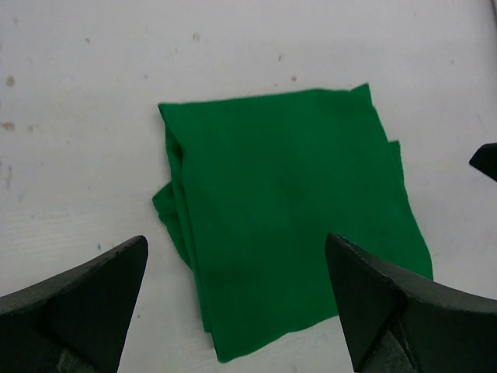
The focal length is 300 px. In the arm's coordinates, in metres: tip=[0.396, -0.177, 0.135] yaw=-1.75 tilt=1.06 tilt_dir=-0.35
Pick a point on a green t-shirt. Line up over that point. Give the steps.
Green t-shirt: pixel (287, 210)
Where the gripper would land: (206, 242)
Gap right in the image ≈ 0.077 m
Gap up in the image ≈ 0.030 m
Image right, in the arm's axes = (cos(yaw), sin(yaw)) = (cos(-1.75), sin(-1.75)) = (-0.178, -0.984)
Image up, in the arm's axes = (-sin(yaw), cos(yaw)) = (0.984, -0.178)
Move = gap right × image right + gap up × image up = 0.077 × (-0.178, -0.984) + 0.030 × (0.984, -0.178) = (0.016, -0.081) m
New position = tip + move = (0.396, -0.177) + (0.016, -0.081) = (0.412, -0.258) m
Length of the move = √(0.016² + (-0.081)²) = 0.083 m
Lined up before the move (within 0.02 m)? 0.083 ≥ 0.02, so no
